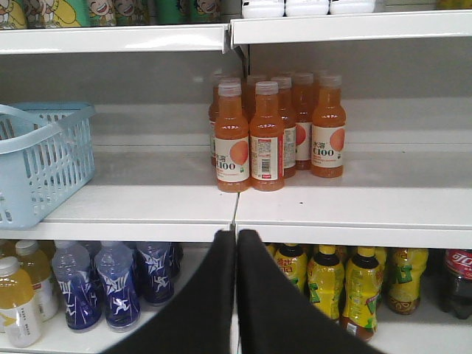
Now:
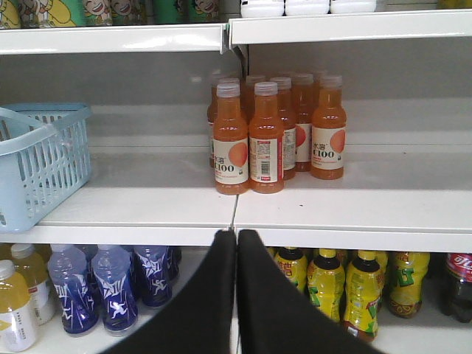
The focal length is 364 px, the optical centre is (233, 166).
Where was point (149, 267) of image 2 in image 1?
[151, 264]
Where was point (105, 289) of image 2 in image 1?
[108, 285]
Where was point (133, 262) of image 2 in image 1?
[136, 260]
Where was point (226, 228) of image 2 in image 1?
[228, 226]
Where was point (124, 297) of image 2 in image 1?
[126, 293]
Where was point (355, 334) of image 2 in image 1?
[354, 330]
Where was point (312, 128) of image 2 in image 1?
[312, 127]
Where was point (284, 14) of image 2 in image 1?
[284, 14]
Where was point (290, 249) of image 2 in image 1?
[290, 246]
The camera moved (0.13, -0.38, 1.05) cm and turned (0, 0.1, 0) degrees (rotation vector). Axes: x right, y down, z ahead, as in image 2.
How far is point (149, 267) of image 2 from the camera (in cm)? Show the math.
Same point in image 1: (151, 264)
Lens distortion: small
Without the rotation = (151, 264) rotated by (0, -0.1, 0) degrees = (150, 264)
Parallax in y = 264 - 267 = -3 px, too small to triangulate
Depth by eye ≈ 78.3 cm
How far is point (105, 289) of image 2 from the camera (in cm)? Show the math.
Same point in image 1: (108, 285)
Lens distortion: small
Without the rotation = (108, 285) rotated by (0, -0.1, 0) degrees = (107, 285)
Parallax in y = 285 - 289 = -4 px, too small to triangulate
Depth by eye ≈ 71.8 cm
